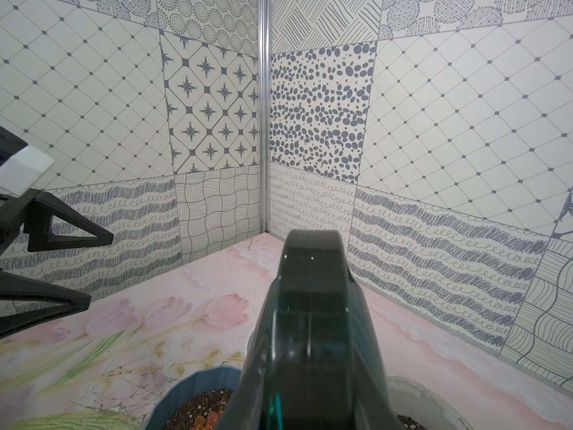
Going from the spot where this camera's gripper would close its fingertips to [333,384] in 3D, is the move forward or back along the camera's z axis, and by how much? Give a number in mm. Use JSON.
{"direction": "back", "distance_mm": 36}

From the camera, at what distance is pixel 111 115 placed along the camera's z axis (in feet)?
1.927

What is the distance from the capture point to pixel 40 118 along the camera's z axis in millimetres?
513

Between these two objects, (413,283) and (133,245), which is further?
(133,245)

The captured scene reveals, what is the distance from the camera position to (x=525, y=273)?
1.484 ft

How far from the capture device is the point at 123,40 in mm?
562

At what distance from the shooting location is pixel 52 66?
502mm

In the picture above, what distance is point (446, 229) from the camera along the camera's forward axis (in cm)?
53.9

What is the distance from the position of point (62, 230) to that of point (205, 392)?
1.660 ft

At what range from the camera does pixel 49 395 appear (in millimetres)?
434

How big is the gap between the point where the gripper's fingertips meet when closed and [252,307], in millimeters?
554

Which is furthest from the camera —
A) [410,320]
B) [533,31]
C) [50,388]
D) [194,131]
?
[194,131]

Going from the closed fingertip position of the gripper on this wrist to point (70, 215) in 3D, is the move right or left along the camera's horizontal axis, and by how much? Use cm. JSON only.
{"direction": "left", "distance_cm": 25.0}

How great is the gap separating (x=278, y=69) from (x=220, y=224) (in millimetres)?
535

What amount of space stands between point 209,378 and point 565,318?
2.113ft

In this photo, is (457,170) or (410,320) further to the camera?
(410,320)

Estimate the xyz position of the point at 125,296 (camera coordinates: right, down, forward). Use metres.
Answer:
(-0.402, 0.192, 0.642)

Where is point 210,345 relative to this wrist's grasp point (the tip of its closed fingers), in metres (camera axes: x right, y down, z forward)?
(-0.163, 0.205, 0.423)

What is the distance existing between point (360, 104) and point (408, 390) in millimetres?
584

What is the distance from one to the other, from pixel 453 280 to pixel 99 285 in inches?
35.43

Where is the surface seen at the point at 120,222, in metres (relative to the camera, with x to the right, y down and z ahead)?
(-0.431, 0.017, 0.666)

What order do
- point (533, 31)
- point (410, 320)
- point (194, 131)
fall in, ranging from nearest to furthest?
point (533, 31), point (410, 320), point (194, 131)

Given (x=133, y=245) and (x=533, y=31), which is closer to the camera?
(x=533, y=31)

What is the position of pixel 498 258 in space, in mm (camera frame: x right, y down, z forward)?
(451, 86, 480)

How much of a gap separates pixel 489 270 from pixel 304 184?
0.547m

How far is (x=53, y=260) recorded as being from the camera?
0.593m

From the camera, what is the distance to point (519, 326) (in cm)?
47.9
